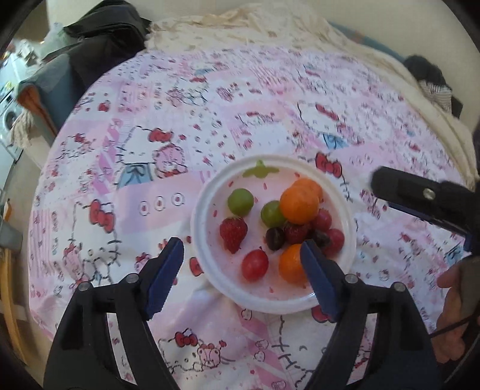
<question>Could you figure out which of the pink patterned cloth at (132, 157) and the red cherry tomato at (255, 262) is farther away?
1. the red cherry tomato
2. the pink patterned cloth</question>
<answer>2.</answer>
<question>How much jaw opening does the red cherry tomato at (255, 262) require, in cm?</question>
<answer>3.0 cm</answer>
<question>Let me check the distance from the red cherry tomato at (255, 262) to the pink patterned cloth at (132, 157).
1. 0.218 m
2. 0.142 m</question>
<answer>1.</answer>
